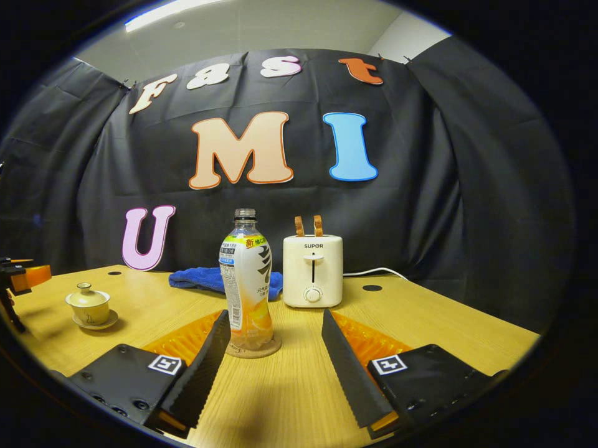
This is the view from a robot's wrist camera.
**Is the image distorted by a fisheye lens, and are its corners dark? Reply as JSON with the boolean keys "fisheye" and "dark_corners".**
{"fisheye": true, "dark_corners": true}

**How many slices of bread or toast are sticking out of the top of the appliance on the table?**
Two slices

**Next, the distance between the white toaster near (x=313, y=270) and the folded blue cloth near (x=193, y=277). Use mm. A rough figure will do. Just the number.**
321

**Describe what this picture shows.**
A wide-angle view from between two gripper fingers shows a wooden table with a drink bottle, a white toaster, a blue cloth and a small lidded cup on a saucer, in front of a black curtain decorated with large colourful letters.

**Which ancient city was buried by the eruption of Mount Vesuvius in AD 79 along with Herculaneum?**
Pompeii was buried along with Herculaneum.

